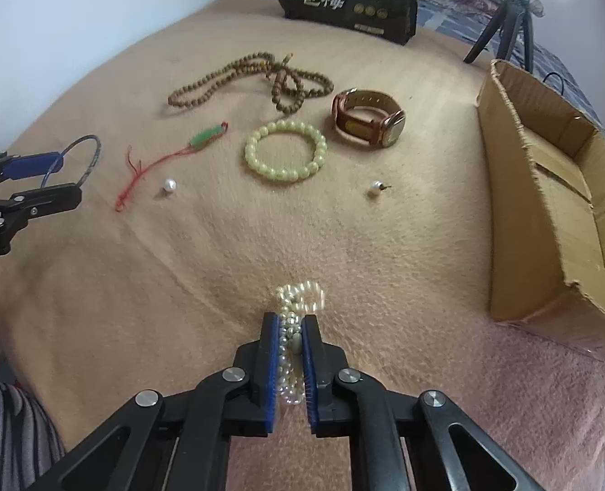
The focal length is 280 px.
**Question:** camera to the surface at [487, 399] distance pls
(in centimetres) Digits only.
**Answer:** 11.1

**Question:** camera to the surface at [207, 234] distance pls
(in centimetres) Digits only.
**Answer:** 16.2

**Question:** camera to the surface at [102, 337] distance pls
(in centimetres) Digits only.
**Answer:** 13.0

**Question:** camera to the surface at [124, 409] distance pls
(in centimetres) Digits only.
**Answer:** 5.4

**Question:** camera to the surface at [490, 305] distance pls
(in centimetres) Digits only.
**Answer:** 13.6

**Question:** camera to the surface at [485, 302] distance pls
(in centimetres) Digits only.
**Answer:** 13.8

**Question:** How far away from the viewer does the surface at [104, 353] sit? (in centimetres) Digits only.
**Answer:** 12.5

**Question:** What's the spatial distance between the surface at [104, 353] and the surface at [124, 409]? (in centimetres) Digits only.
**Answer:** 10.0

